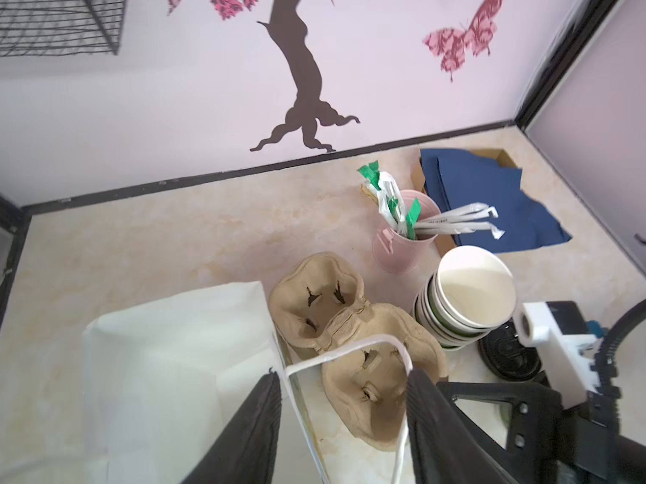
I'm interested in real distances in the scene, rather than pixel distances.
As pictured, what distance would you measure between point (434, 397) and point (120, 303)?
54.4 centimetres

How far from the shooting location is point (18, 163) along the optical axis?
0.52 m

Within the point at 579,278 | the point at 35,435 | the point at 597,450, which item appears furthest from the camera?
the point at 579,278

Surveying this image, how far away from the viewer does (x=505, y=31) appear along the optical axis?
579mm

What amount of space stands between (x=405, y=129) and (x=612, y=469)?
2.243ft

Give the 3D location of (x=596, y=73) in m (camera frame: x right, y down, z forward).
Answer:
(0.614, -0.353, 0.588)

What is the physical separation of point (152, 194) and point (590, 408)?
0.69 m

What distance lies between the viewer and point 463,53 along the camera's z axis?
594 millimetres

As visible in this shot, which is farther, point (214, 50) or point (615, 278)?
point (615, 278)

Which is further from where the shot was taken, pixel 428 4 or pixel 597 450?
pixel 428 4

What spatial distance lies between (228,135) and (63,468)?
1.719ft

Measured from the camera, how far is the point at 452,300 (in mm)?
314

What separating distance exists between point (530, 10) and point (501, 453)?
30.01 inches

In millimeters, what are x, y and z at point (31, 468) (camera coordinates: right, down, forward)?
(-358, 262, 389)

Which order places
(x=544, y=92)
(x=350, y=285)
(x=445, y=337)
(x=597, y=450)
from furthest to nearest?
(x=544, y=92)
(x=350, y=285)
(x=445, y=337)
(x=597, y=450)

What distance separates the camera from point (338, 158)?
2.175 feet

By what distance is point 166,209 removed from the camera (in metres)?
0.57

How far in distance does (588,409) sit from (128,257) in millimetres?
621

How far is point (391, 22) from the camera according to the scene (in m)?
0.50

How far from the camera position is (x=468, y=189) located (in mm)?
531

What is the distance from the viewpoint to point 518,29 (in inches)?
22.93

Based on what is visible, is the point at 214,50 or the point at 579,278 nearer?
the point at 214,50

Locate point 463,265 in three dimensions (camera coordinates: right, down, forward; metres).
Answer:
(0.162, 0.025, 0.321)
